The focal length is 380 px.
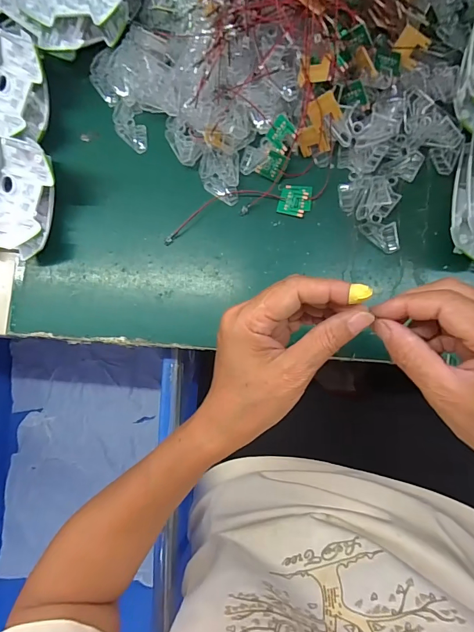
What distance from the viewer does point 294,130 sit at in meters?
0.341

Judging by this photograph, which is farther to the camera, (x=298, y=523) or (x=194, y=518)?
(x=194, y=518)

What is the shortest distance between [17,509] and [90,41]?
2.742 ft

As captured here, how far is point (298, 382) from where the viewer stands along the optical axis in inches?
8.83

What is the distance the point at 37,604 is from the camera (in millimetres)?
278

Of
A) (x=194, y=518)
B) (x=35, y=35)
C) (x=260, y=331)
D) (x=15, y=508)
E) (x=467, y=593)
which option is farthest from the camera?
(x=15, y=508)

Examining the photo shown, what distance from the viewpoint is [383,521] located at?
13.65 inches

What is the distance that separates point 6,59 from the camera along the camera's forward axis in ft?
1.243

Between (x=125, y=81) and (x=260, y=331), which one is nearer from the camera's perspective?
(x=260, y=331)

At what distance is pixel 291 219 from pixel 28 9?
32.0 centimetres

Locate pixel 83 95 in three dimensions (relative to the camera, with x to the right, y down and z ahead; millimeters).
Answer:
(-164, -235, 401)

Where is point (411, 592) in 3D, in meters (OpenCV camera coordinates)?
(0.125, 0.197, 0.268)

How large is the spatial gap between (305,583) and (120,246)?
0.348m

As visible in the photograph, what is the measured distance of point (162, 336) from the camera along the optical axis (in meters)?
0.369

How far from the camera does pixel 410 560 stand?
321mm

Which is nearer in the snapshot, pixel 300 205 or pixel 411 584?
pixel 411 584

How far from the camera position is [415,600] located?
261 mm

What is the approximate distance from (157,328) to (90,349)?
48.2 cm

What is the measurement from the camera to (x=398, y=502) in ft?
1.244

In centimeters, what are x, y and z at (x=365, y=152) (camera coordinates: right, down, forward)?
(11.9, -15.1, 34.6)

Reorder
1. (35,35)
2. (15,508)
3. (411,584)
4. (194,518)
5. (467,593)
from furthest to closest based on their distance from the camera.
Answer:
(15,508) → (194,518) → (35,35) → (467,593) → (411,584)

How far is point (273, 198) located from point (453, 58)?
20.3 cm

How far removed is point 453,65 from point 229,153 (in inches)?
8.58
